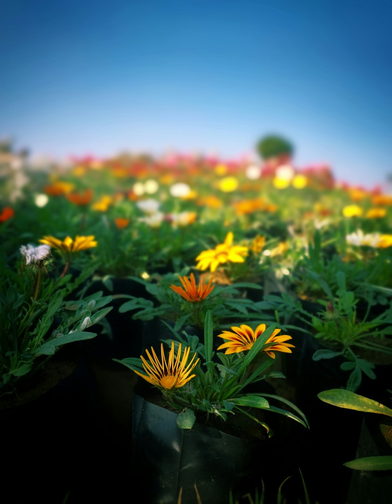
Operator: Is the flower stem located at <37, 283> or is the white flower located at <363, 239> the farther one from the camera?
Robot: The white flower.
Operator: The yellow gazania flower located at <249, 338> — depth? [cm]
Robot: 43.5 centimeters from the camera.
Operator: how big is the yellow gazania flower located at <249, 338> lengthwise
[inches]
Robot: It's about 3.0 inches long.
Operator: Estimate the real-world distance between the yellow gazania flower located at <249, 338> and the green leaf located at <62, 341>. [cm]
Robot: Close to 19.0 centimeters.
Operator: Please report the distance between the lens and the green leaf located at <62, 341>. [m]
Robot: That's 0.414 meters.
